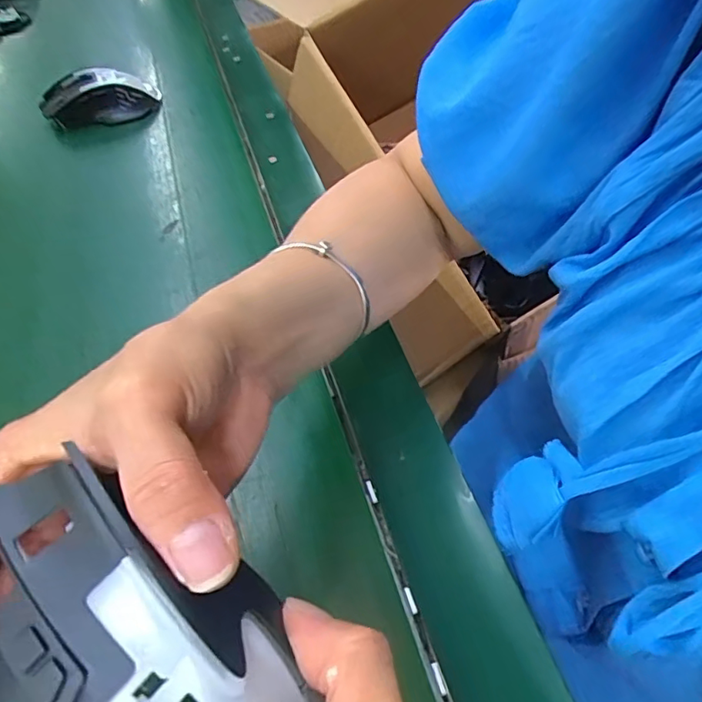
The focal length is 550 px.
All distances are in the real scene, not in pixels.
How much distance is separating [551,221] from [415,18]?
19.50 inches

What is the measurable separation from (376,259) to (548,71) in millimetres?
114

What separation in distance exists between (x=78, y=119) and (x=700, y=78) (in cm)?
55.7

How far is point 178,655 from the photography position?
5.14 inches

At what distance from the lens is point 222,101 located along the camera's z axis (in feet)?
1.987

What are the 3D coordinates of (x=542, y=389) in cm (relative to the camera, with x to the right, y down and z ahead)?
(12.6, 2.6, 36.5)

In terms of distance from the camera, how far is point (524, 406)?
0.391 meters

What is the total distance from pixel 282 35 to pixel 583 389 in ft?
4.075

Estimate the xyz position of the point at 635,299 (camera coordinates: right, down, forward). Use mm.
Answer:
(103, -19, 201)

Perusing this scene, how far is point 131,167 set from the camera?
52.5cm

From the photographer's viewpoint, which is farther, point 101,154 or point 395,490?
point 101,154

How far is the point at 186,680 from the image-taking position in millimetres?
131

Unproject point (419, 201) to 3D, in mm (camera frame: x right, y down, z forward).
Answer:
(39, -86, 317)

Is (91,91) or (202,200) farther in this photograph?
(91,91)

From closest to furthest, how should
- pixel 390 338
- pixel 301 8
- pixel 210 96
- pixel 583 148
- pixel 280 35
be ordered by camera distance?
pixel 583 148 → pixel 390 338 → pixel 210 96 → pixel 301 8 → pixel 280 35

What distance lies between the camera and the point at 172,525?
0.137m

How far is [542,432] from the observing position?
1.176 feet

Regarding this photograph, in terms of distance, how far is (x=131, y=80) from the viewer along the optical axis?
576mm

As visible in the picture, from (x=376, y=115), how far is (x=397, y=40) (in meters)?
0.116

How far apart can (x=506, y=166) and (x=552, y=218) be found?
0.029 meters

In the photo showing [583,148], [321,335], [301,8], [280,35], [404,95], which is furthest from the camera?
[280,35]

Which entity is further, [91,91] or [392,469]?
[91,91]

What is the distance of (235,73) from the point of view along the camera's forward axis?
2.129 feet
